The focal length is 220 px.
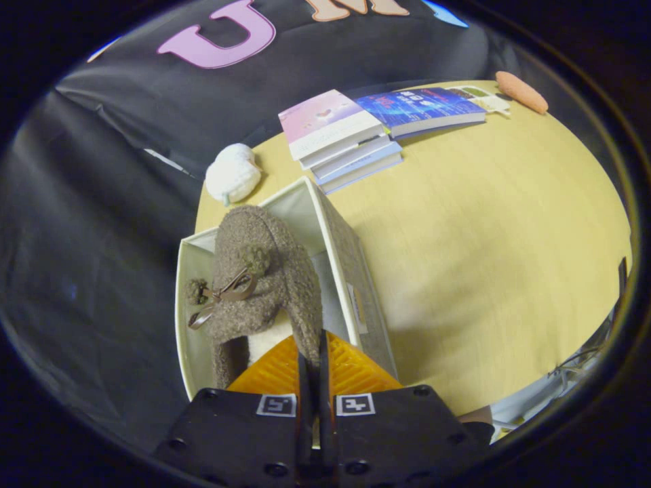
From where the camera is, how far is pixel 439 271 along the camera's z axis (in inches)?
11.27

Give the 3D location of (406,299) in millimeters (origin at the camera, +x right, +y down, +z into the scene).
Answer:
(115, 88, 291)

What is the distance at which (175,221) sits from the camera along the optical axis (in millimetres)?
616

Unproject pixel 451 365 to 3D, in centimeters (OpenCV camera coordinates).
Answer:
(17.7, 18.9, 22.6)

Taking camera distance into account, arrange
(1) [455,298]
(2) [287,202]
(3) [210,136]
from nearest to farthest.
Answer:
1. (2) [287,202]
2. (1) [455,298]
3. (3) [210,136]

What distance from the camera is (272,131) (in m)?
0.697

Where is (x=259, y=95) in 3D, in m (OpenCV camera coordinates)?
(-0.207, -0.562, 0.549)

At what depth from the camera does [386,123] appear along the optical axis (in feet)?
1.103

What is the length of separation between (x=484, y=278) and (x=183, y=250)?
41.7cm

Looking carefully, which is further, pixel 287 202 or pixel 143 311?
pixel 143 311

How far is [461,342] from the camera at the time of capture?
23.5 cm

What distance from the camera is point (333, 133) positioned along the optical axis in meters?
0.338

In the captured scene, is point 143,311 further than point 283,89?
No

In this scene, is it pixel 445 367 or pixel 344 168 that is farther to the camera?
pixel 344 168

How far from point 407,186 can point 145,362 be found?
0.766 meters

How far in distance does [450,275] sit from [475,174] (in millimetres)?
214

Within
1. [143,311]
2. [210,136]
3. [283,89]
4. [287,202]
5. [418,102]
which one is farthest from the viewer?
[210,136]

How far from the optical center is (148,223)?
518 mm

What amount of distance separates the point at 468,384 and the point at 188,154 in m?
1.044

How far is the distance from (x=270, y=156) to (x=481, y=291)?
583mm

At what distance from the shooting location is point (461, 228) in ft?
0.962

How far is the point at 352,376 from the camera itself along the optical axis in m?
0.086

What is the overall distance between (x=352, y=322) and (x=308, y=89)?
784 millimetres
